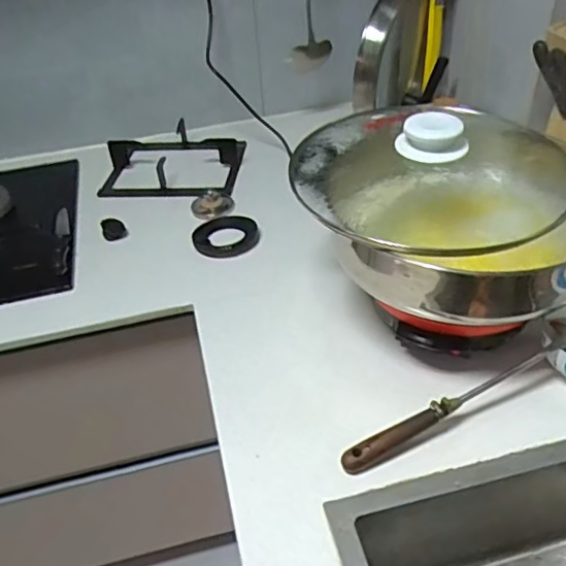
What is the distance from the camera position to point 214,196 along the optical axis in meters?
1.087

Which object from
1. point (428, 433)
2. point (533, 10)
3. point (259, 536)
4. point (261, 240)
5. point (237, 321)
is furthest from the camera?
point (533, 10)

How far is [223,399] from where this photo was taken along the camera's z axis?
72.7 cm

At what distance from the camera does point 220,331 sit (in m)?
0.825

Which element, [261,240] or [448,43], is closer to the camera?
[261,240]

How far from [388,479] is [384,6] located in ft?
2.726

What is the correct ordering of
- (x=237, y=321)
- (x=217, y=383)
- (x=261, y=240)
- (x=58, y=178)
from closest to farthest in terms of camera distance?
(x=217, y=383)
(x=237, y=321)
(x=261, y=240)
(x=58, y=178)

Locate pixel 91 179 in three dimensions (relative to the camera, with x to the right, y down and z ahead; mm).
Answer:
(-392, -210, 1181)

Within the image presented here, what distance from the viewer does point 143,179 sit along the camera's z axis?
120.8 centimetres

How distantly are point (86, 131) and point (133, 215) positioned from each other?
0.613 meters

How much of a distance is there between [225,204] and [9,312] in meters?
0.409

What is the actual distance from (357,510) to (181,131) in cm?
89.2

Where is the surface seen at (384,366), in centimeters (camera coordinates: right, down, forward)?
(13.3, 11.0, 76.1)

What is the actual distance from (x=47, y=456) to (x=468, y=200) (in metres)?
0.887

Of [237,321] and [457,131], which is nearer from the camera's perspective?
[457,131]

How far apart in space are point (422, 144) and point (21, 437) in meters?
0.861

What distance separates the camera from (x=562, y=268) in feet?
2.098

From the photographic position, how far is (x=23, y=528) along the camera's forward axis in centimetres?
126.7

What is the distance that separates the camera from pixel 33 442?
1.069 m

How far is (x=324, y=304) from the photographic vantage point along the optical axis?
0.840 m

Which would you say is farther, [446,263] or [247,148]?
[247,148]

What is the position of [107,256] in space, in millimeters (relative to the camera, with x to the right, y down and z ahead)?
(-292, -45, 963)

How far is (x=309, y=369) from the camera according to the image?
2.482ft
